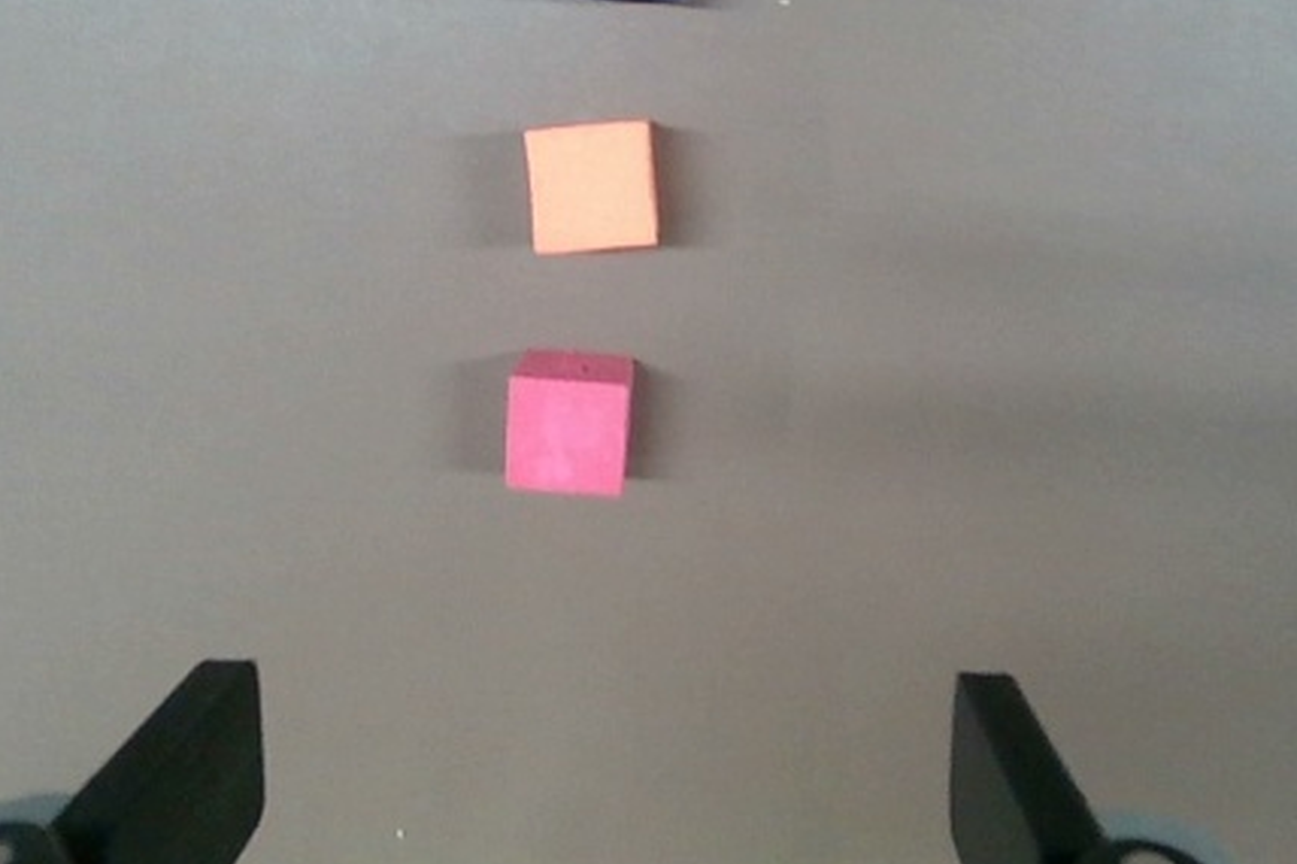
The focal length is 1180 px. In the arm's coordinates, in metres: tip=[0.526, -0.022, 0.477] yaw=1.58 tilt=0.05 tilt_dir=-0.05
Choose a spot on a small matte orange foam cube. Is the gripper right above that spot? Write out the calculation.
Small matte orange foam cube: pixel (595, 192)
Spot straight below the gripper: (666, 290)
Gap right in the image ≈ -0.031 m
Gap up in the image ≈ 0.058 m
Image right, in the arm's axes = (cos(yaw), sin(yaw)) = (cos(1.58), sin(1.58)) = (-0.009, 1.000)
Image up, in the arm's axes = (-sin(yaw), cos(yaw)) = (-1.000, -0.009)
Move = gap right · image right + gap up · image up = -0.031 · (-0.009, 1.000) + 0.058 · (-1.000, -0.009) = (-0.058, -0.032) m
Target = tip + move = (0.526, -0.022) + (-0.058, -0.032) = (0.468, -0.054) m
Length of the move = √((-0.058)² + (-0.032)²) = 0.066 m
Lined up (within 0.02 m)? 0.066 ≥ 0.02, so no
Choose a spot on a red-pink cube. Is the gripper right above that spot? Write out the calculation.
Red-pink cube: pixel (568, 416)
Spot straight below the gripper: (666, 290)
Gap right in the image ≈ -0.050 m
Gap up in the image ≈ -0.056 m
Image right, in the arm's axes = (cos(yaw), sin(yaw)) = (cos(1.58), sin(1.58)) = (-0.009, 1.000)
Image up, in the arm's axes = (-sin(yaw), cos(yaw)) = (-1.000, -0.009)
Move = gap right · image right + gap up · image up = -0.050 · (-0.009, 1.000) + (-0.056) · (-1.000, -0.009) = (0.056, -0.049) m
Target = tip + move = (0.526, -0.022) + (0.056, -0.049) = (0.582, -0.071) m
Length of the move = √(0.056² + (-0.049)²) = 0.074 m
Lined up (within 0.02 m)? 0.074 ≥ 0.02, so no
